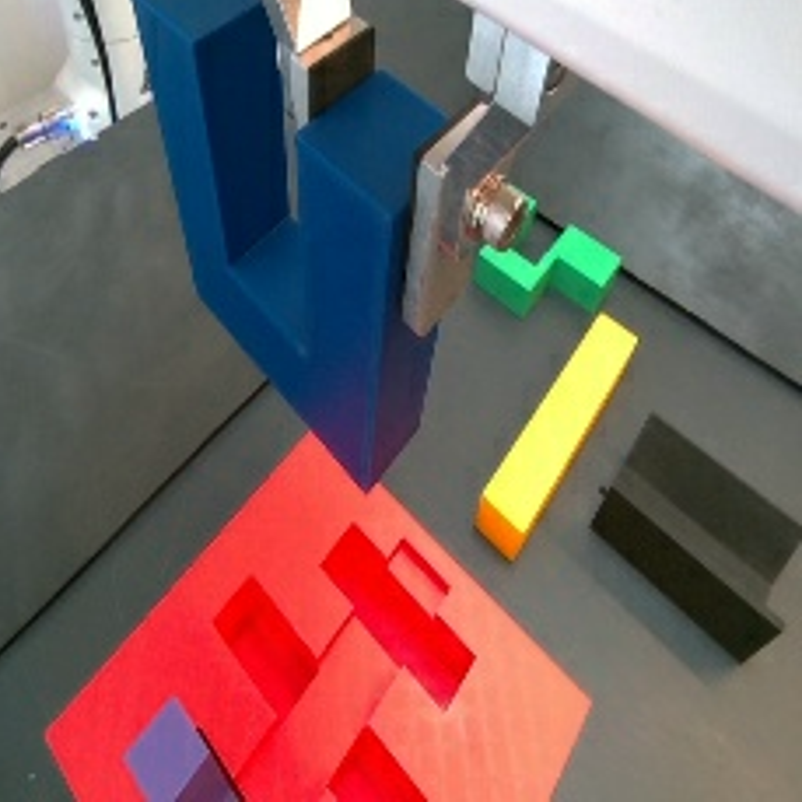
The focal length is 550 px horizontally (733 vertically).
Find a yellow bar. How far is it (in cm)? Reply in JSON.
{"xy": [516, 495], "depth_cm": 41.5}
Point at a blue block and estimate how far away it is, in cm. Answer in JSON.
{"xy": [313, 299], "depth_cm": 16.4}
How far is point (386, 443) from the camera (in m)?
0.190
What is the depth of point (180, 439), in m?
0.461
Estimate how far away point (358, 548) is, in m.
0.397
